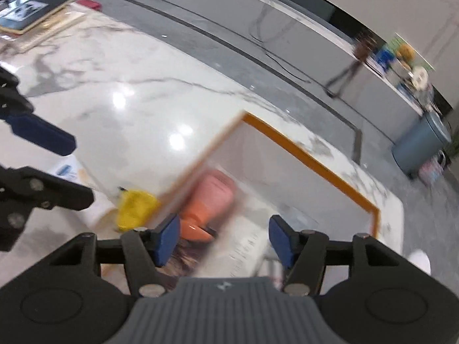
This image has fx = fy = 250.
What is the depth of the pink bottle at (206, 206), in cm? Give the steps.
Physical span ~ 4.0 cm
Edge pixels: (190, 198), (220, 214)
Span in pixels = sqrt((220 - 190)**2 + (214 - 198)**2) = 34 px
Depth = focal length * physical span / span in pixels = 250 * 4.0 / 34 = 29.4 cm
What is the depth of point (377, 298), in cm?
4.8
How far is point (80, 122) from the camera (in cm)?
34.1
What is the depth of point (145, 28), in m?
1.31
